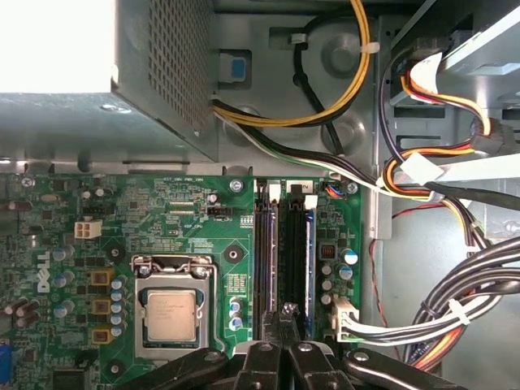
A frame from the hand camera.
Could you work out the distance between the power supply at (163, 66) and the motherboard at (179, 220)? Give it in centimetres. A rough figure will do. 12 cm
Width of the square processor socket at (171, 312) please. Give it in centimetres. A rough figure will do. 3 cm
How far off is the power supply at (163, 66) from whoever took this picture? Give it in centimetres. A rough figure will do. 9 cm
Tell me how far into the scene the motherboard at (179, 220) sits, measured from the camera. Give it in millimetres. 203 mm
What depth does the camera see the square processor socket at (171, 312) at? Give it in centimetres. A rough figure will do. 20 cm
